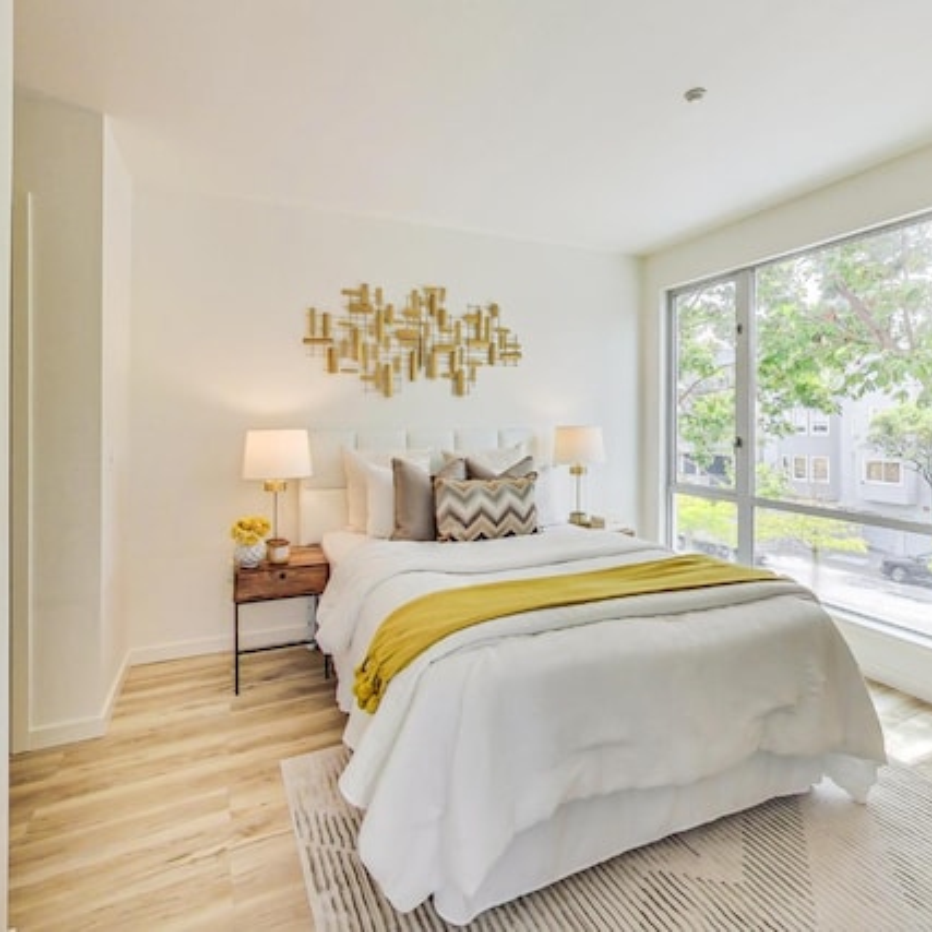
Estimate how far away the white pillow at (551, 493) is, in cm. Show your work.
Opposite edges: (551, 465), (554, 526)
Real span ~ 37.8 cm
Span in the image = sqrt((554 - 551)**2 + (526 - 465)**2) = 61 px
Focal length ~ 560 px
Distance = focal length * real span / span in the image = 560 * 37.8 / 61 = 347.0 cm
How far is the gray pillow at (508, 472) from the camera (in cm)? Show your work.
Opposite edges: (465, 470), (533, 466)
Real span ~ 40.2 cm
Span in the image = sqrt((533 - 465)**2 + (470 - 466)**2) = 68 px
Distance = focal length * real span / span in the image = 560 * 40.2 / 68 = 331.1 cm
